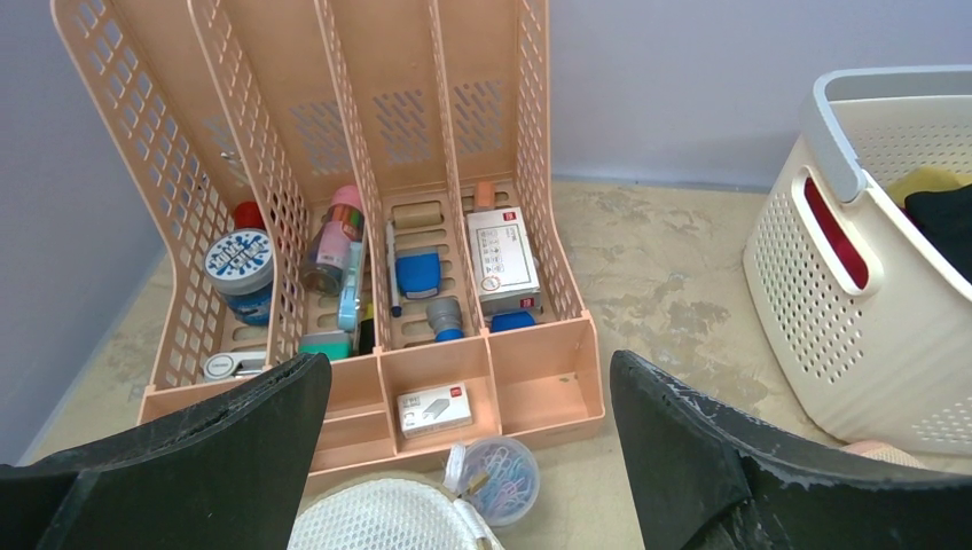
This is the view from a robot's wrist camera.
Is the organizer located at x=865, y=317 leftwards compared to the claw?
no

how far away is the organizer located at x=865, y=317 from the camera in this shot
33.2 centimetres

